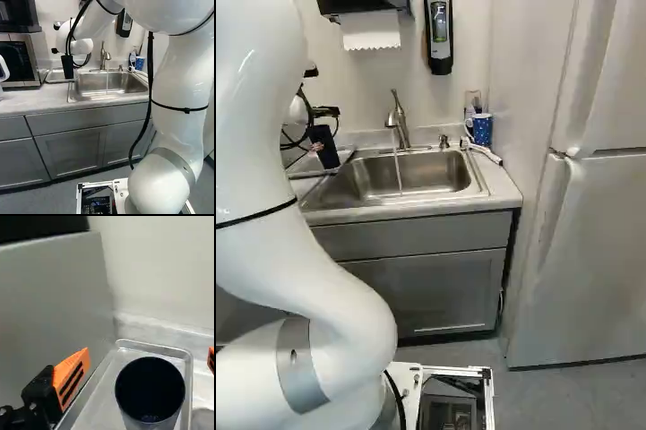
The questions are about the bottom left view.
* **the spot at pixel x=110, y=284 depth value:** 17 inches
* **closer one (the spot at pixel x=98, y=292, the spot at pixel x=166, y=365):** the spot at pixel x=166, y=365
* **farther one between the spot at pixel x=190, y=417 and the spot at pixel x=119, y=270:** the spot at pixel x=119, y=270
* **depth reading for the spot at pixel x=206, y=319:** 13 inches
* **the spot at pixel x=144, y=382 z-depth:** 9 inches
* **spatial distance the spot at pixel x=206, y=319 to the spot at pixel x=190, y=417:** 9 inches
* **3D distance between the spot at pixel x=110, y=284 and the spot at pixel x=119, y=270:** 2 inches
